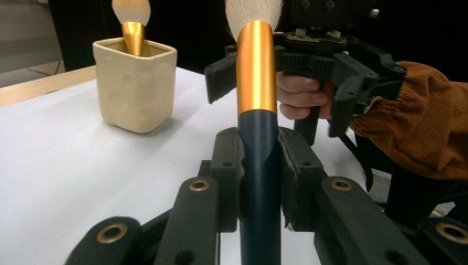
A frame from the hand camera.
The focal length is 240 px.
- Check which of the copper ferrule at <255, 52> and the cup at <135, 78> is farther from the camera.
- The cup is further.
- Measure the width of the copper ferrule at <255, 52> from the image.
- 15 millimetres or so.
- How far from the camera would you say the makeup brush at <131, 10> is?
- Maybe 313 millimetres.
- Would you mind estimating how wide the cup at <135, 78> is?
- It's about 95 millimetres across.
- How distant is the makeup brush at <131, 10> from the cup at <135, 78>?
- Around 102 millimetres, point to point.
